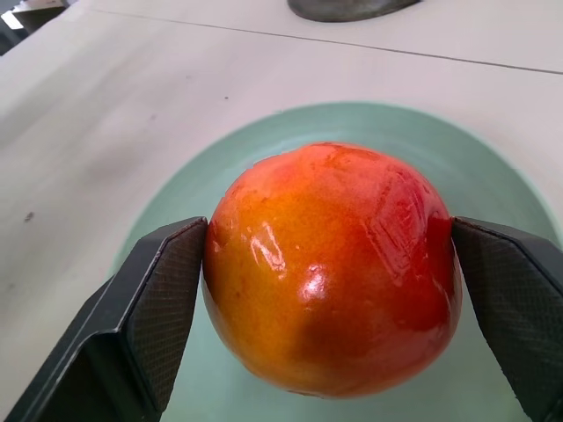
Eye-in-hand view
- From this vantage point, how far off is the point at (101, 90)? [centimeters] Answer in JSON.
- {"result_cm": 36.4}
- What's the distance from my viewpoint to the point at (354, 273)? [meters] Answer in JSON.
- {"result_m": 0.074}
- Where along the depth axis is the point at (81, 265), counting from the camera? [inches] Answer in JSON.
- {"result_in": 9.1}
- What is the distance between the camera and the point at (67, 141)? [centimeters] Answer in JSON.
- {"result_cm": 32.9}
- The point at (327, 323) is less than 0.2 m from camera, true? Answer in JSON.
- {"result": true}
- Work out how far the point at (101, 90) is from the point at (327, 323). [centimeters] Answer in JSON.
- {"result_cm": 38.2}
